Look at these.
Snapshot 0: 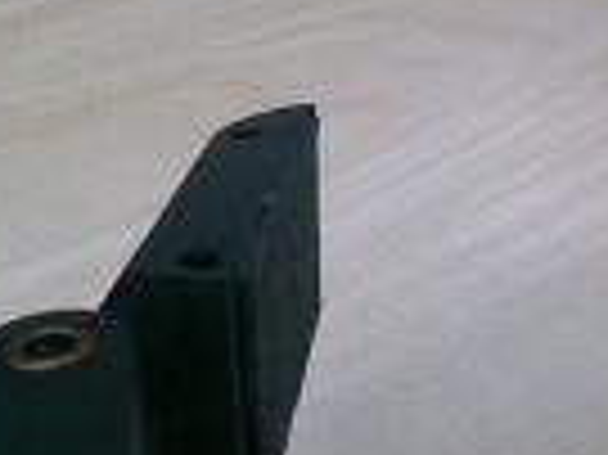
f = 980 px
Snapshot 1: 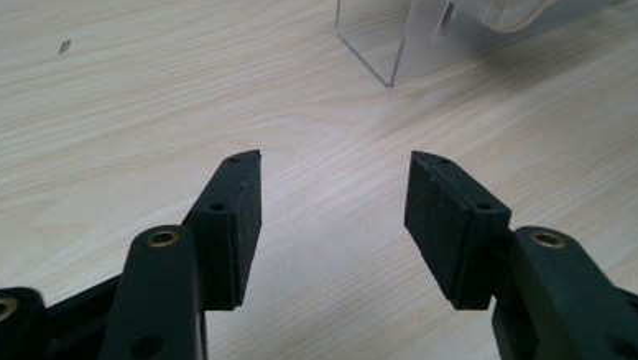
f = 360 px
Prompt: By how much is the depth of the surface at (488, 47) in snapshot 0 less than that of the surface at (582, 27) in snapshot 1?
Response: 7.6 cm.

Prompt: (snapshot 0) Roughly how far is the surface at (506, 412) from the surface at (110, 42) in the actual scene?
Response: 11.1 cm.

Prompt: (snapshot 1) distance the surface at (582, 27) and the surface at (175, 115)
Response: 30.5 cm.

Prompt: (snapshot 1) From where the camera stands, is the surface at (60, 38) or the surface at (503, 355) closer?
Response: The surface at (503, 355).

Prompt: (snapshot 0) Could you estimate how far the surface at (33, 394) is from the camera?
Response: 7.3 cm.

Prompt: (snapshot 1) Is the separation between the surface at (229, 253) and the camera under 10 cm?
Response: Yes.

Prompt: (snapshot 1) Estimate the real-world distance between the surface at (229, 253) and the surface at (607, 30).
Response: 33.6 cm.

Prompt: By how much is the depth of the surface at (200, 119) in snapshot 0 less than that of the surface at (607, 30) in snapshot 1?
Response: 8.0 cm.

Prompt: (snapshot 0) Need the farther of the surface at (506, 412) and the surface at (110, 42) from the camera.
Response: The surface at (110, 42).

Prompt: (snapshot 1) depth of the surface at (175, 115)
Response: 20.3 cm.

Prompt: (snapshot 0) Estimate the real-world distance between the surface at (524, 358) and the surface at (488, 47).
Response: 7.0 cm.

